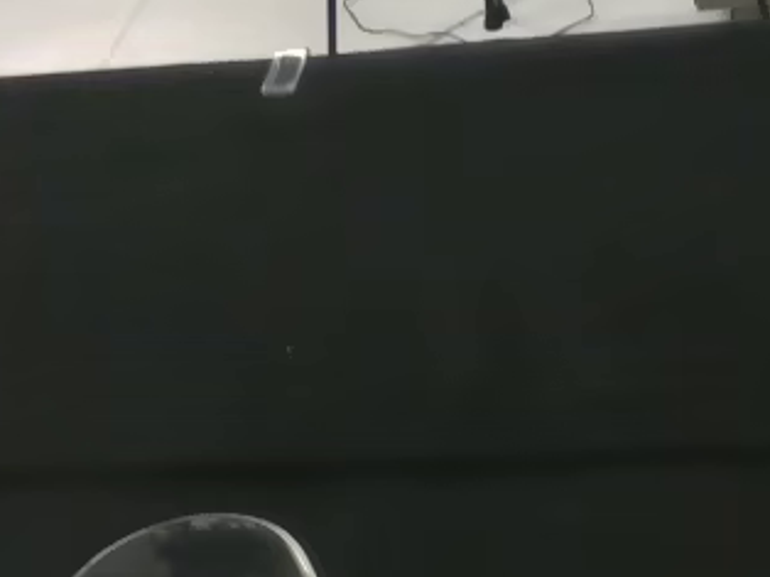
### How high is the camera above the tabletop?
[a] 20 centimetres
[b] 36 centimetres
[b]

